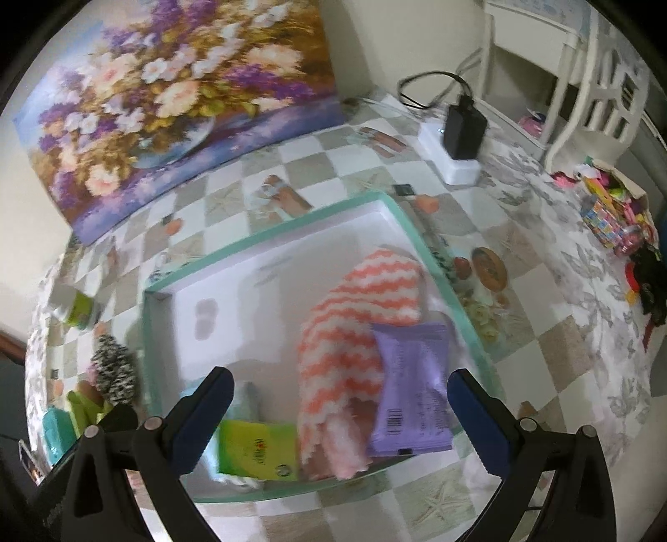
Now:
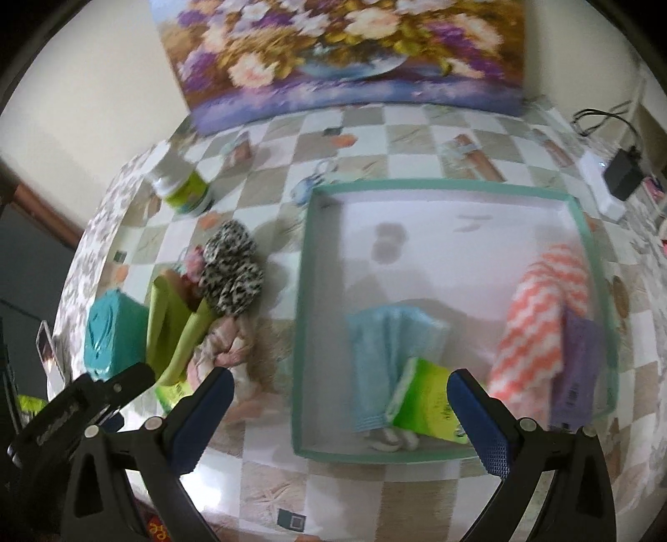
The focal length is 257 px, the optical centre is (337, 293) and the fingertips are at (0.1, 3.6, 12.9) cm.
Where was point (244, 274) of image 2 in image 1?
[121, 375]
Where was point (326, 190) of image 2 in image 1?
[153, 289]
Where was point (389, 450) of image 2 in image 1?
[245, 491]
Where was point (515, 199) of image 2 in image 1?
[316, 226]
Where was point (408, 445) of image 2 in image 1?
[253, 486]
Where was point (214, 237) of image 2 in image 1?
[98, 349]
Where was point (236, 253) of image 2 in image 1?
[114, 359]
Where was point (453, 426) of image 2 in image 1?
[272, 469]
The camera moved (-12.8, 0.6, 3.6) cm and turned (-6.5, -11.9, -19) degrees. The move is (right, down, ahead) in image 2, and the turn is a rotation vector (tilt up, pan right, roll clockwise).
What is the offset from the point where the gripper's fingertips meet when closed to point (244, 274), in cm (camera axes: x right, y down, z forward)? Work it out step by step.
Match in image 1: (121, 375)
Lens distortion: too large to triangulate
Depth by eye: about 21.5 cm
Right of the camera: about -8.2 cm
Down from the camera: about -1.7 cm
Offset = (right, down, depth) - fingertips = (-8.2, -1.7, 21.5) - (0.1, 3.6, 12.9) = (-8.3, -5.3, 8.6) cm
Between the fingers? no
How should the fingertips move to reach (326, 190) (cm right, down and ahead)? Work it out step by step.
Match in image 1: (153, 289)
Lens distortion: too large to triangulate
Depth by eye: about 23.1 cm
Right of the camera: about -1.1 cm
Down from the camera: about -9.8 cm
Offset = (right, down, depth) - fingertips = (-1.1, -9.8, 23.1) - (0.1, 3.6, 12.9) = (-1.2, -13.4, 10.2) cm
Between the fingers? no
